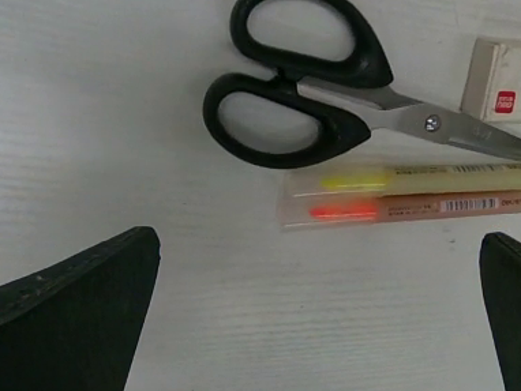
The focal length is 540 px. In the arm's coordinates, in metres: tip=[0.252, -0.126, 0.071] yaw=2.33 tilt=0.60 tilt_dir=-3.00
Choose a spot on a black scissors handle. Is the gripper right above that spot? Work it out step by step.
Black scissors handle: pixel (366, 68)
Going straight down, the gripper lands at: (269, 173)
Error right in the picture ≈ 0.035 m
Error up in the picture ≈ 0.036 m
Picture right, in the arm's axes = (cos(yaw), sin(yaw)) = (cos(2.33), sin(2.33)) = (-0.688, 0.725)
Picture up, in the arm's axes = (-sin(yaw), cos(yaw)) = (-0.725, -0.688)
Move = error right * picture right + error up * picture up = 0.035 * (-0.688, 0.725) + 0.036 * (-0.725, -0.688) = (-0.050, 0.001) m
Target = tip + move = (0.252, -0.126) + (-0.050, 0.001) = (0.202, -0.125) m
Distance to move = sqrt((-0.050)^2 + 0.001^2) = 0.050 m
Lined up (within 0.02 m)? 0.050 >= 0.02, so no
